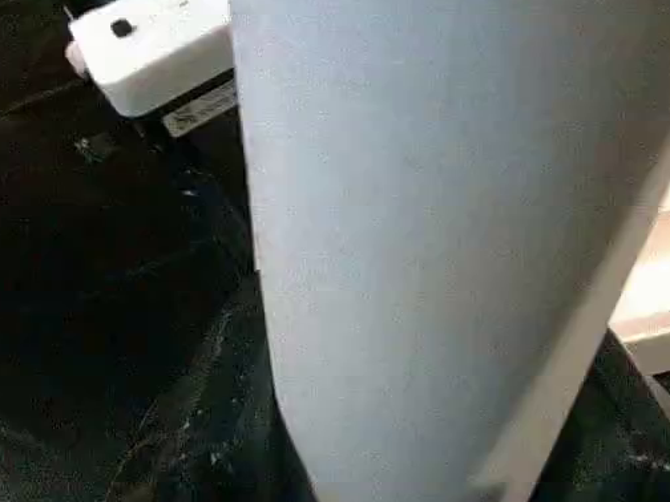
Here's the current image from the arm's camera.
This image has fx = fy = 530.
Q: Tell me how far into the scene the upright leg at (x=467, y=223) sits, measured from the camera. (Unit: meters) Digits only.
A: 0.046
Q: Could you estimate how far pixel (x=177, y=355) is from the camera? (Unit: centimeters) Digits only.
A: 22.7
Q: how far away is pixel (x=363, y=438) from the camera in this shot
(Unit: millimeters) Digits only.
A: 63
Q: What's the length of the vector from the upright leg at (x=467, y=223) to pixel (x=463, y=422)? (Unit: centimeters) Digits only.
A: 2.6
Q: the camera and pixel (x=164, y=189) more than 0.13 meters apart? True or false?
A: True.
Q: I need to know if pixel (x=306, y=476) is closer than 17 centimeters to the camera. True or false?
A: True.
